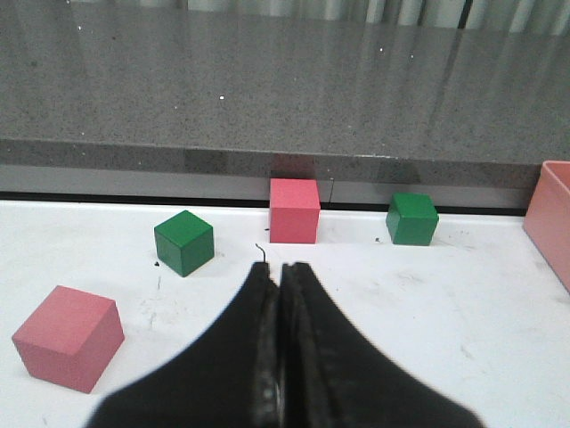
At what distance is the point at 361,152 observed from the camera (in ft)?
1.852

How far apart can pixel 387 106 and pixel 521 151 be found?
0.652 ft

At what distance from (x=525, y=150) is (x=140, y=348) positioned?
540mm

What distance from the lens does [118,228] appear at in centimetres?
55.5

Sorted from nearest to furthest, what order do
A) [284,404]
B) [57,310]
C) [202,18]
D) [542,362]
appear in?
1. [284,404]
2. [57,310]
3. [542,362]
4. [202,18]

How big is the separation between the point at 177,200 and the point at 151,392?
559mm

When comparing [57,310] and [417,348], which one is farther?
[417,348]

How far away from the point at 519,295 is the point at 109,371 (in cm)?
44.8

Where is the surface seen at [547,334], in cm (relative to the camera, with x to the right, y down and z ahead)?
(28.0, 15.0, 47.1)

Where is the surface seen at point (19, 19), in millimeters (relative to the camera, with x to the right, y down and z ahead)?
(-541, -355, 893)

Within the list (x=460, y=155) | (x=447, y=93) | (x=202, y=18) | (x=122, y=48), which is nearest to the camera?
(x=460, y=155)

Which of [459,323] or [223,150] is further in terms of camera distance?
[223,150]

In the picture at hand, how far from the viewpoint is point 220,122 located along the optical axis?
0.603 m

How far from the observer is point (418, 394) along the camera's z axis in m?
0.062

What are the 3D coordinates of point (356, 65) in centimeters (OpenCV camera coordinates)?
(13.4, -24.2, 82.5)

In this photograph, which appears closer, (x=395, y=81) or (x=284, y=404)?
(x=284, y=404)

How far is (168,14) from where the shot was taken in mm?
1003

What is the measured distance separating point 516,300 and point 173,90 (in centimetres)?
54.8

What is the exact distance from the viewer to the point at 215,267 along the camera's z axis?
51.2cm

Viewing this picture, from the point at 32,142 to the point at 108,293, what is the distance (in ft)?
0.711

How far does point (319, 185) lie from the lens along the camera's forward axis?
0.591 meters

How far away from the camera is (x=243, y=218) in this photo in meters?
0.587

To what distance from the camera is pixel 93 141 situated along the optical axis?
1.775 ft
